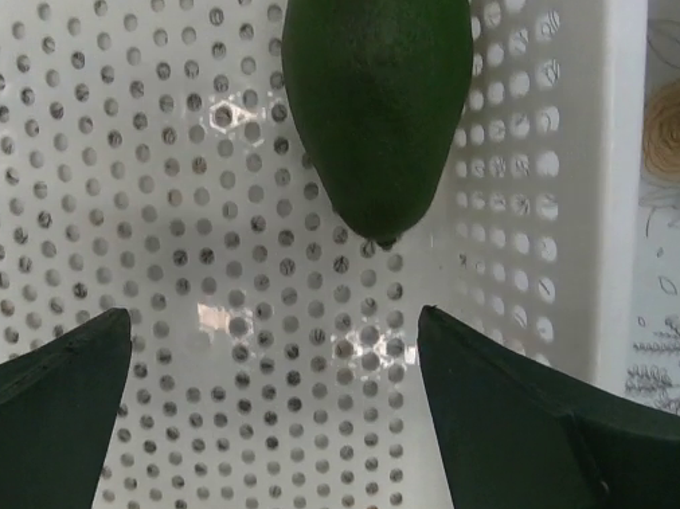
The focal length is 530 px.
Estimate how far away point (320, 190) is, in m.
0.204
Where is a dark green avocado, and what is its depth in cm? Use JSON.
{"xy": [379, 66], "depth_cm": 14.6}
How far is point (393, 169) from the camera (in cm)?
16.0
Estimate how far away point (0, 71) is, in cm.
19.8
